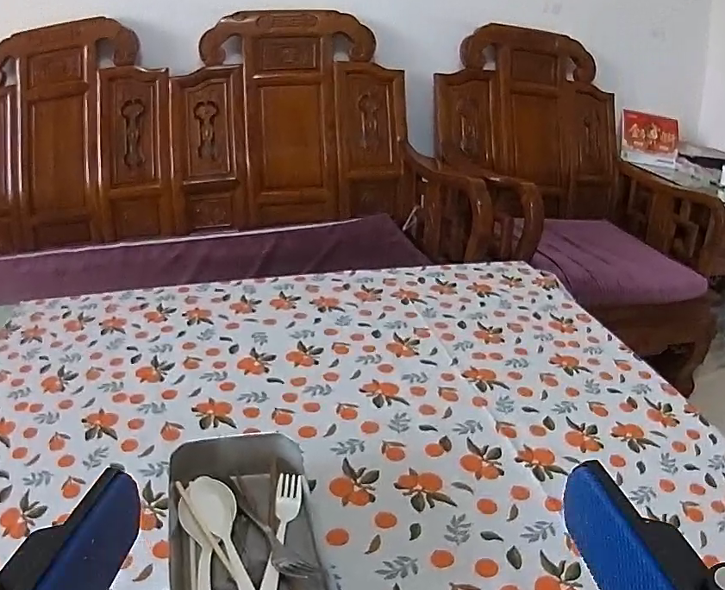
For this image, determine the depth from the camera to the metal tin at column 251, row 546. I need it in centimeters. Around 43 centimeters
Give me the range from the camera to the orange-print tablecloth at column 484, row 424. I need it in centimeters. Around 60 centimeters
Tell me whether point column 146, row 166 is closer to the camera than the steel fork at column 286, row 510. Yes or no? No
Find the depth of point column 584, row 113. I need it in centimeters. Around 169 centimeters
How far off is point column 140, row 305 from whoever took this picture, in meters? Around 0.84 meters
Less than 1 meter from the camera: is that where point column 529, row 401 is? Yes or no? Yes
